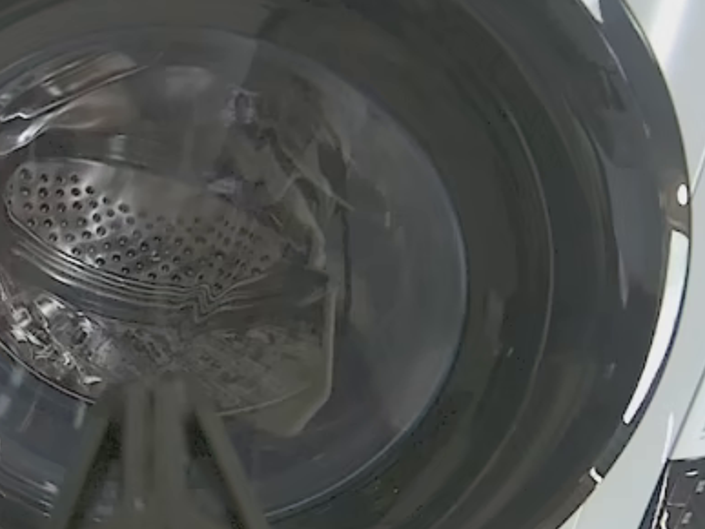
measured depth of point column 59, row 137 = 42.3 centimeters.
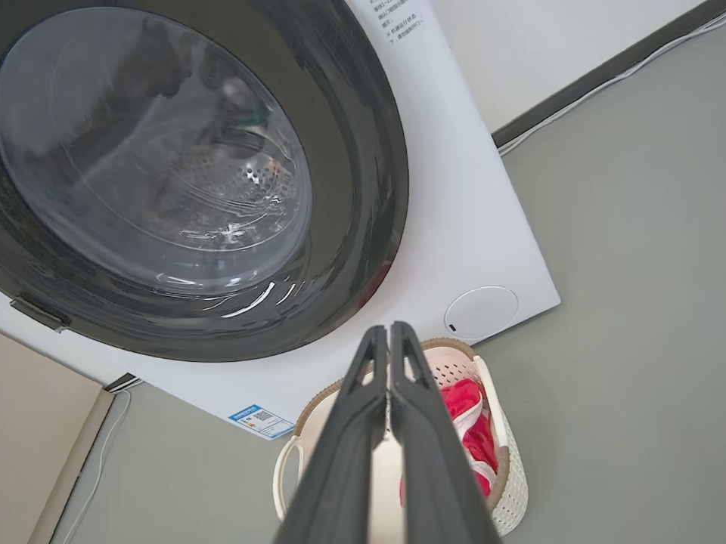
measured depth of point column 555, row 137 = 75.6 centimeters.
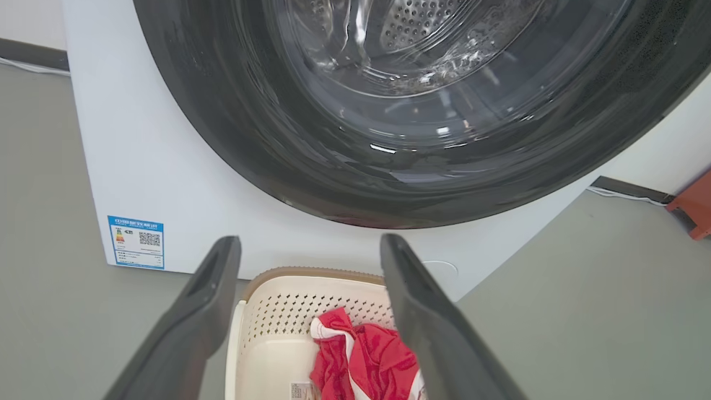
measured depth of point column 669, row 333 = 85.7 centimeters.
